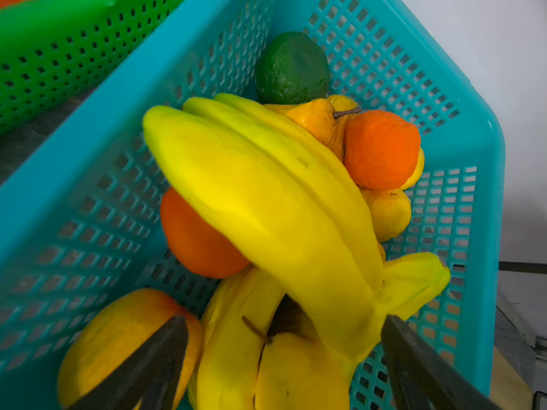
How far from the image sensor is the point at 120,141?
0.096m

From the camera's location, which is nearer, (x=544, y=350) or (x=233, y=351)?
(x=233, y=351)

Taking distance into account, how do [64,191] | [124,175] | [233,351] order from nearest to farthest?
[64,191], [124,175], [233,351]

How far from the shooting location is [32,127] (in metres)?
0.159

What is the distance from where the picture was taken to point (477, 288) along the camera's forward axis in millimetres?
164

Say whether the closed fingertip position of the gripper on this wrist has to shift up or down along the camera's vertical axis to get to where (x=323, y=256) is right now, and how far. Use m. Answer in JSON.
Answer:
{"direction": "up", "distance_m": 0.028}

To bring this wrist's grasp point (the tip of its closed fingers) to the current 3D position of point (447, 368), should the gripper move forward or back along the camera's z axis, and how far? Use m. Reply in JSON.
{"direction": "back", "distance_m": 0.031}

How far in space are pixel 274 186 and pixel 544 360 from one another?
1.916 ft

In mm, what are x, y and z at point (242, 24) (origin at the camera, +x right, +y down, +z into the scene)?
(-19, -109, 145)

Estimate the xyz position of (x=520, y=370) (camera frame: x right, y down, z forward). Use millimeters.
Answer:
(380, 238, 344)

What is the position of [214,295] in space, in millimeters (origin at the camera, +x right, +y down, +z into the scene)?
(-40, 59, 163)

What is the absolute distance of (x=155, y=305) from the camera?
0.453 feet

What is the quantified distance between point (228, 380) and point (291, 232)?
0.303 feet

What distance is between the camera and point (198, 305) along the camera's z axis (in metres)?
0.184

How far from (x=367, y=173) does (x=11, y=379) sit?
0.228 metres

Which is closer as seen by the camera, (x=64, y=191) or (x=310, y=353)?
(x=64, y=191)

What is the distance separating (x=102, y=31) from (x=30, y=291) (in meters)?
0.124

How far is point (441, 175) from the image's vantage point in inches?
9.17

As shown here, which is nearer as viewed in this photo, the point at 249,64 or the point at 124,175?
the point at 124,175

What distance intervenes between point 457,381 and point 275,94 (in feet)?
0.627

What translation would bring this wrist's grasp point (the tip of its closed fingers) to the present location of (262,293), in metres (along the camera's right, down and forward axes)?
(-0.010, 0.002, 0.045)

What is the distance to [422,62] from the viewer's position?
0.633ft

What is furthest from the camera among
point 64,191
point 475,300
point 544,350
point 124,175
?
point 544,350

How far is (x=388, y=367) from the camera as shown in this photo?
3.54 inches

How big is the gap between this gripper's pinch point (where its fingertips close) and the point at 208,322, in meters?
0.076

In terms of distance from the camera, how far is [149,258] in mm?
175

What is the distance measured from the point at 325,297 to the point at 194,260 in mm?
75
